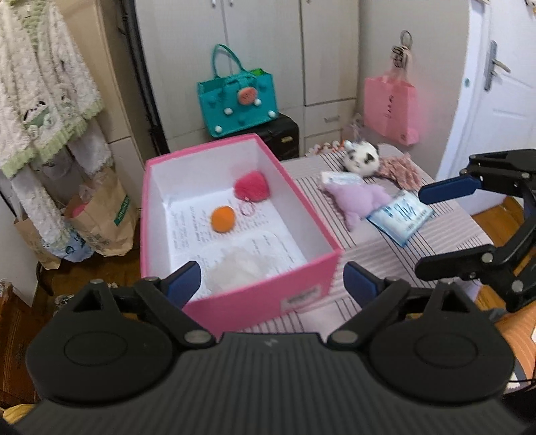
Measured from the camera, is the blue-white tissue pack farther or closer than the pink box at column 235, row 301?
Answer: farther
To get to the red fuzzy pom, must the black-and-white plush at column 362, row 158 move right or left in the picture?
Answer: left
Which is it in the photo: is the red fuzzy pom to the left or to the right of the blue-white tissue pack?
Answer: left
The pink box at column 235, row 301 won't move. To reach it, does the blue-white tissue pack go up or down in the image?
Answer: down
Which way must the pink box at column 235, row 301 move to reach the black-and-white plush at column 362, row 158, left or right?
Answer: right
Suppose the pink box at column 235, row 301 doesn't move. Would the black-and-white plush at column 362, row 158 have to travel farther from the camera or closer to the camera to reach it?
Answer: closer
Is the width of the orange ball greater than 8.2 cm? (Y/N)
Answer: N
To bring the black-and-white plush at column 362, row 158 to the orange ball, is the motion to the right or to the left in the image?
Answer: left
